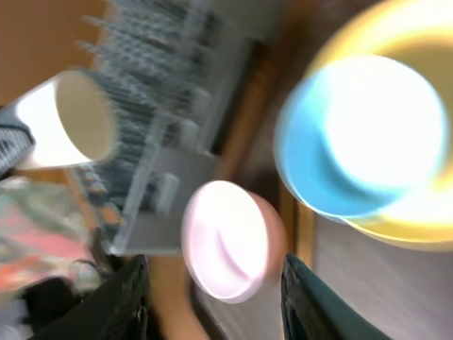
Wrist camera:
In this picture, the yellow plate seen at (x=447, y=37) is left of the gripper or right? From what I can see, right.
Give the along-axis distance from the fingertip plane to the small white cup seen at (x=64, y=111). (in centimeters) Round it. Around 15 centimeters to go.
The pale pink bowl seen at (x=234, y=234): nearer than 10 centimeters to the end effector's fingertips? No.
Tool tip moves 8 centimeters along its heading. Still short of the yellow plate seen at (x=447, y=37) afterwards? Yes.
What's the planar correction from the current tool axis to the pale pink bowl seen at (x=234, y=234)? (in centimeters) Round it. To line the gripper up with the pale pink bowl seen at (x=234, y=234) in its own frame, it should move 3 centimeters to the right and 15 centimeters down.
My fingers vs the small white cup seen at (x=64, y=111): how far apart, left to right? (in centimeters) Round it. 11 centimeters to the left to line up with the small white cup seen at (x=64, y=111).
